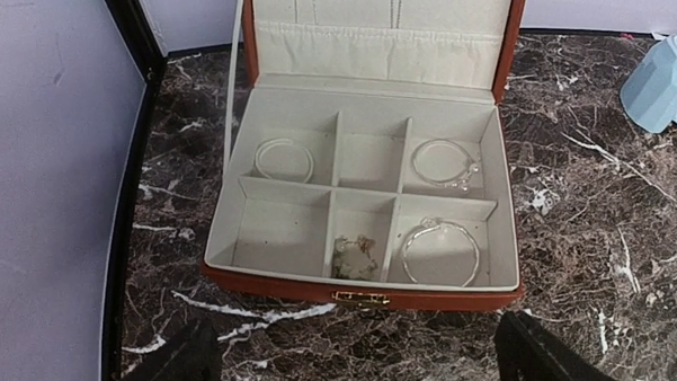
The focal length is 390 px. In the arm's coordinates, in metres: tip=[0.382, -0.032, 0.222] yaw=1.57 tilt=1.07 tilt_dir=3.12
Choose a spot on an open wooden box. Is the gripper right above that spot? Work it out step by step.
Open wooden box: at (361, 298)
Where the gripper would land: (352, 370)
Error right in the image ~ 0.006 m
Error up in the image ~ 0.047 m
Image right, in the arm's axes = (cos(yaw), sin(yaw)) = (cos(1.57), sin(1.57)) = (0.001, 1.000)
Image up, in the arm's axes = (-sin(yaw), cos(yaw)) = (-1.000, 0.001)
Move = error right * image right + error up * image up = 0.006 * (0.001, 1.000) + 0.047 * (-1.000, 0.001) = (-0.047, 0.006) m
New position = tip + move = (0.382, -0.032) + (-0.047, 0.006) = (0.335, -0.026) m
Distance to move = sqrt((-0.047)**2 + 0.006**2) = 0.047 m
Lined up (within 0.02 m)? 0.047 >= 0.02, so no
